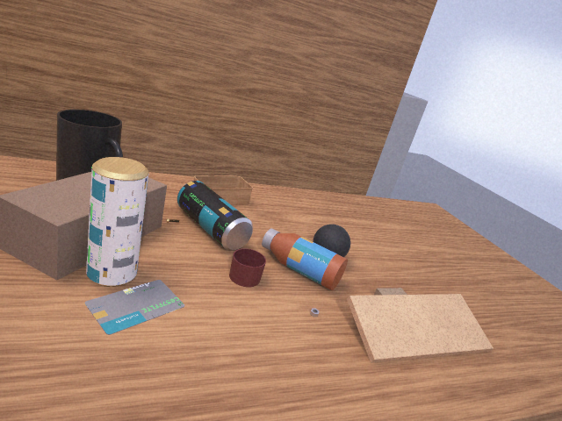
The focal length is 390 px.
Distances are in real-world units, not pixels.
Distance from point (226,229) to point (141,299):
5.9 inches
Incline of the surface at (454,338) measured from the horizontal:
19°
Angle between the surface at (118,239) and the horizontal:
90°
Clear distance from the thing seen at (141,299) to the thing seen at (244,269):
3.0 inches
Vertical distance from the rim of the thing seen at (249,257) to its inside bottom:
0.9 inches
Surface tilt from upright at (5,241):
0°
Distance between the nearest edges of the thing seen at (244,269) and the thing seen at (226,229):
1.3 inches
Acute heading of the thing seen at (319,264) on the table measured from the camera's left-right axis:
30°
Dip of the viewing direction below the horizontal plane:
24°
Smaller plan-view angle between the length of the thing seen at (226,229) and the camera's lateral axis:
48°
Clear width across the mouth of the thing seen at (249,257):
1.6 inches
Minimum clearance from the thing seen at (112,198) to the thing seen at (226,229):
4.6 inches
